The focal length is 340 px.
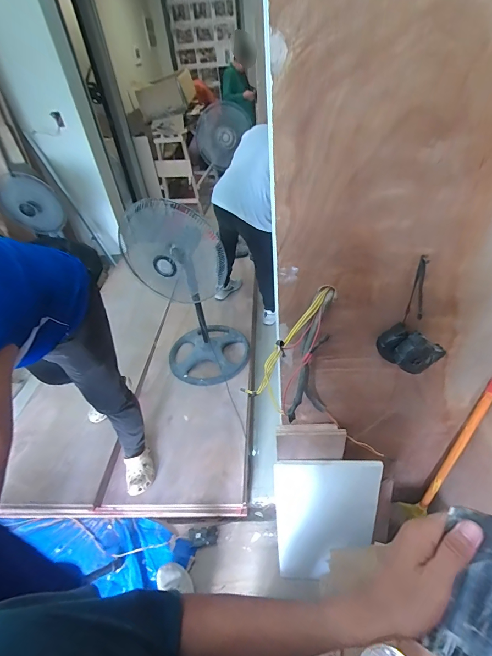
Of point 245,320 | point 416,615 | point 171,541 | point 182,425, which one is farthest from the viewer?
point 245,320

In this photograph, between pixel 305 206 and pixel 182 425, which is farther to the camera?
pixel 182 425

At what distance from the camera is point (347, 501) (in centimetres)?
102.2

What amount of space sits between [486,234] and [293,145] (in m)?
0.376

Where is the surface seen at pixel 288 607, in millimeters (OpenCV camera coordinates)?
(41, 266, 312)

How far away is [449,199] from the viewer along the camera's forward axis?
561 millimetres

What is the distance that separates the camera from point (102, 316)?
1120 millimetres

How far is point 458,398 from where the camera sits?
0.908 metres

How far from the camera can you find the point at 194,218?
1458mm

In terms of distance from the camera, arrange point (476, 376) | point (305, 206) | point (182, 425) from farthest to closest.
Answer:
point (182, 425)
point (476, 376)
point (305, 206)

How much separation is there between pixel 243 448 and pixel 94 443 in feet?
2.371

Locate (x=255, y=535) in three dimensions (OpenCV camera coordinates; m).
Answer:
(0.042, 0.896, 1.431)

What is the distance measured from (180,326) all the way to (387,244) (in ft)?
5.826

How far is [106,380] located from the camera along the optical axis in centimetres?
113.8

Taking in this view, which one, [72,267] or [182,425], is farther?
[182,425]

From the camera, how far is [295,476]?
1056 millimetres

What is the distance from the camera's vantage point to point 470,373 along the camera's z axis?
0.841m

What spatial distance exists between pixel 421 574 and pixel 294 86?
57.6 centimetres

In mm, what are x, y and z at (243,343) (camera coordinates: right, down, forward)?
(-14, 100, 2087)

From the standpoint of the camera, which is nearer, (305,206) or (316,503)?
(305,206)

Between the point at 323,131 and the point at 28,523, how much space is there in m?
1.834

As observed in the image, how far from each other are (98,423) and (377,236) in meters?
1.649

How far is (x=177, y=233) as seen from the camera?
151.5 centimetres
